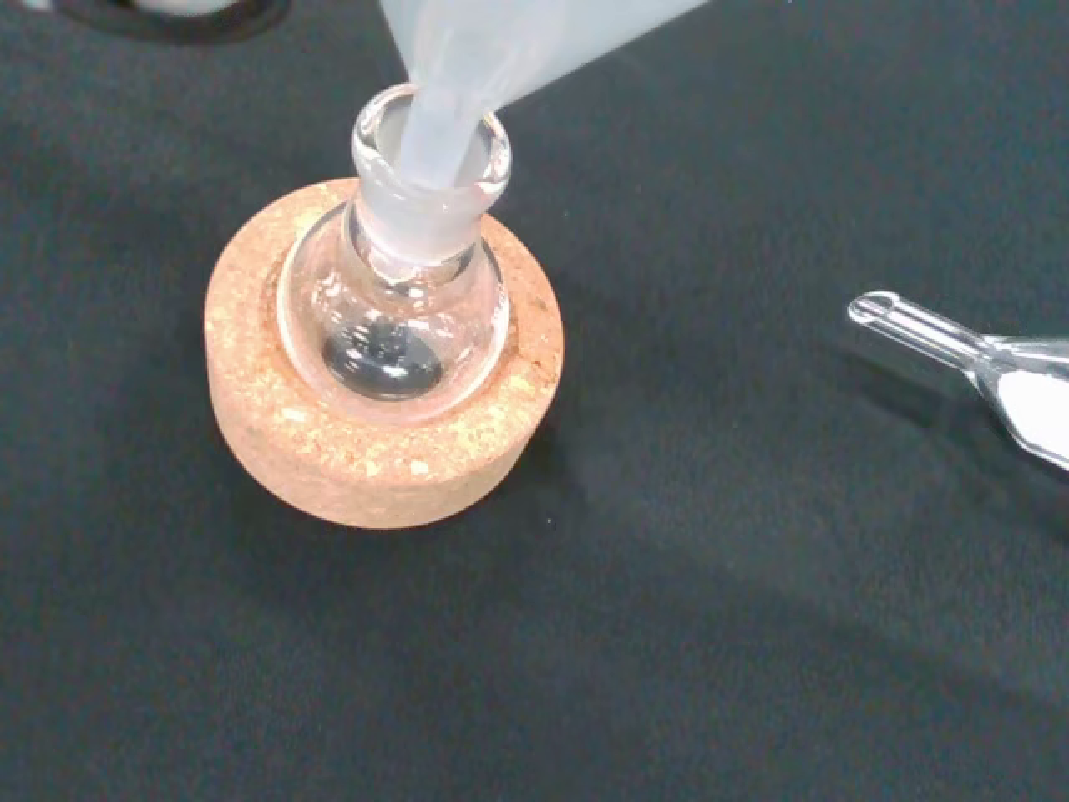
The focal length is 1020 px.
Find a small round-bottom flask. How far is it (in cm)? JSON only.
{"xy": [391, 291], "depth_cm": 20.1}
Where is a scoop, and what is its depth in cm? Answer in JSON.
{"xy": [1019, 375], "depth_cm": 28.8}
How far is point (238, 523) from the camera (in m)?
0.224
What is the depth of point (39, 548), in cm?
21.1
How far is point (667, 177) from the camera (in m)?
0.304
